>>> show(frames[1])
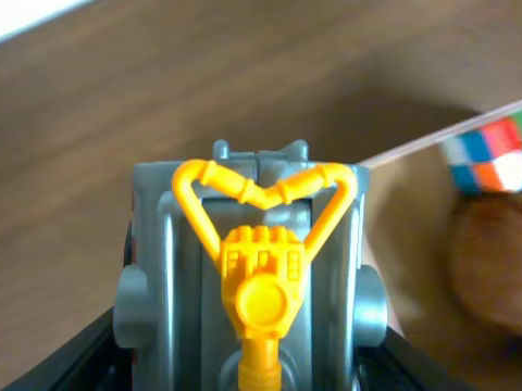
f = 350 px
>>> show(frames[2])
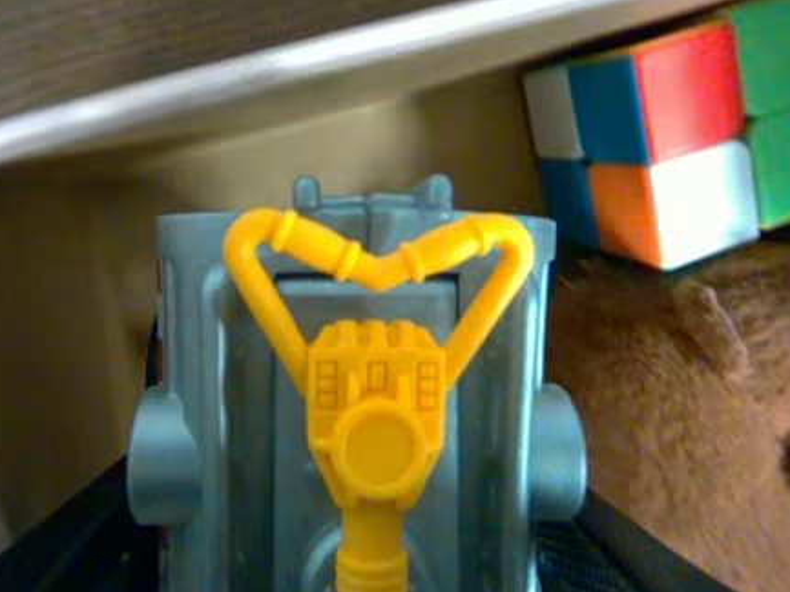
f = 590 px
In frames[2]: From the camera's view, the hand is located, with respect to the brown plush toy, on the left.
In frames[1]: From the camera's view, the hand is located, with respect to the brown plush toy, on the left.
